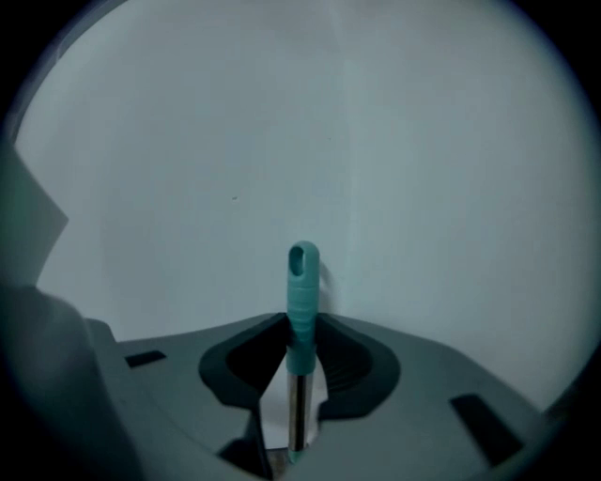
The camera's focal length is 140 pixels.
Input: Now determine: pixel (352, 124) or pixel (402, 220), which is farther from the camera?
a) pixel (402, 220)
b) pixel (352, 124)
Output: b
Input: Less than 4 centimetres between the lens and pixel (262, 226)?
a) Yes
b) No
Output: b
Input: Has pixel (313, 294) got more than 20 centimetres of space between it and the camera?
a) Yes
b) No
Output: b
Input: What is the distance between the camera and pixel (292, 166)?
a) 9.5 centimetres
b) 15.9 centimetres
Output: a
Input: how far away is pixel (265, 236) from the camera in this shot
a) 9.9 centimetres
b) 5.2 centimetres
Output: a
Input: depth of pixel (246, 159)
a) 9.9 centimetres
b) 5.7 centimetres
Output: a
Input: Next, the distance between pixel (246, 159) and pixel (265, 236).
a) 3.1 centimetres
b) 1.5 centimetres
c) 6.4 centimetres
d) 13.2 centimetres
Output: c
